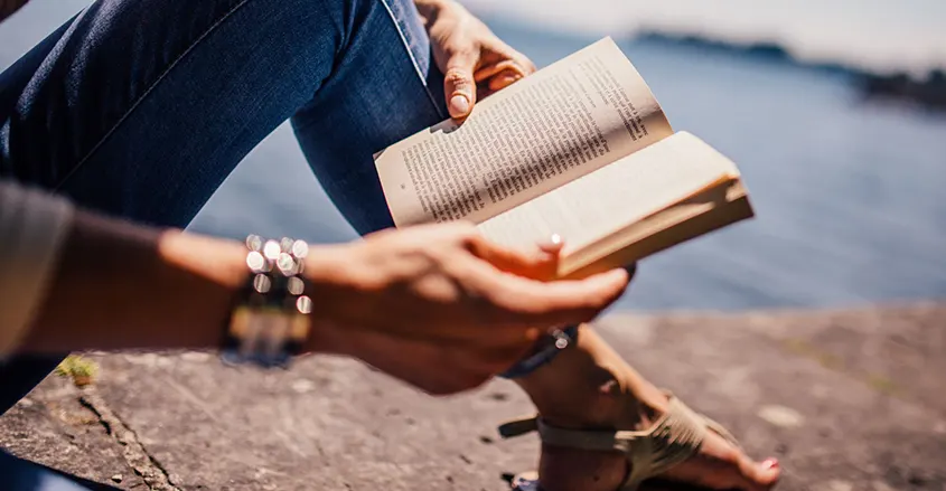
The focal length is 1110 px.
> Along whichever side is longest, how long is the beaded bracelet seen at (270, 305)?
6.0 cm
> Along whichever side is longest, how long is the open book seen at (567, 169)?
23.4 cm
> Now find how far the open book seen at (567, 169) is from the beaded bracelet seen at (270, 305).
26.8 cm
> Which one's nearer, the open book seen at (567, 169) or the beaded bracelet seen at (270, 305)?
the beaded bracelet
